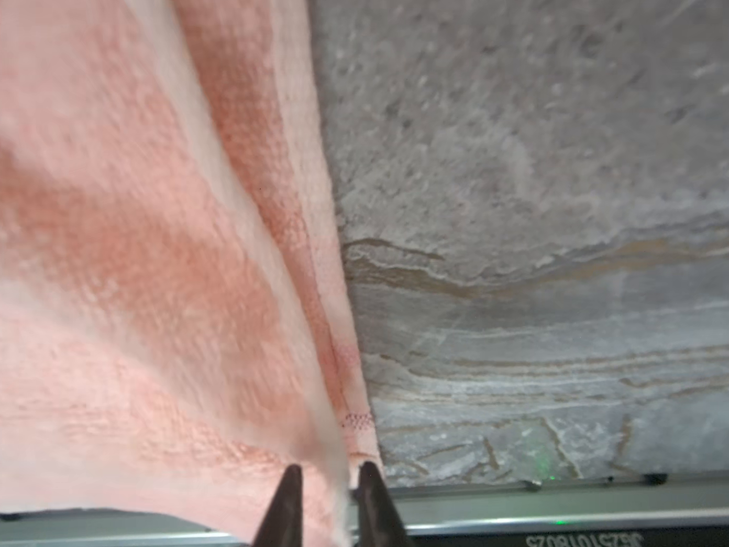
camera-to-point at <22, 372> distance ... 8.2 centimeters
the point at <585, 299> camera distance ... 9.3 centimeters
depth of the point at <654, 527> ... 15.1 centimeters
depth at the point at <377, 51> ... 6.4 centimeters
